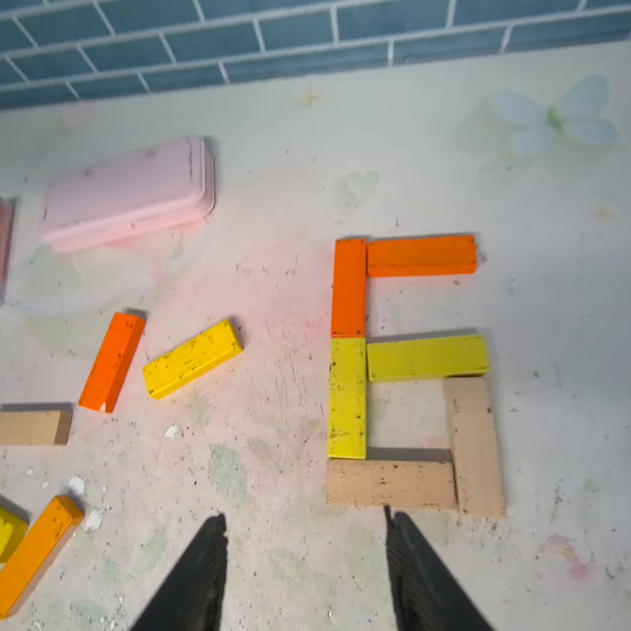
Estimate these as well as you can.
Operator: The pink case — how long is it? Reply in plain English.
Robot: Measured along its longest side, the pink case is about 203 mm.
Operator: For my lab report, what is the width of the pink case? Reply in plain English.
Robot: The physical width of the pink case comes out to 94 mm.
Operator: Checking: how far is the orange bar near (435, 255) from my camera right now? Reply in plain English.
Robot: The orange bar near (435, 255) lies at roughly 308 mm from the camera.
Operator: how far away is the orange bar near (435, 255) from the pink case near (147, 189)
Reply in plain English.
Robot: The 3D distance between the pink case near (147, 189) and the orange bar near (435, 255) comes to 302 mm.
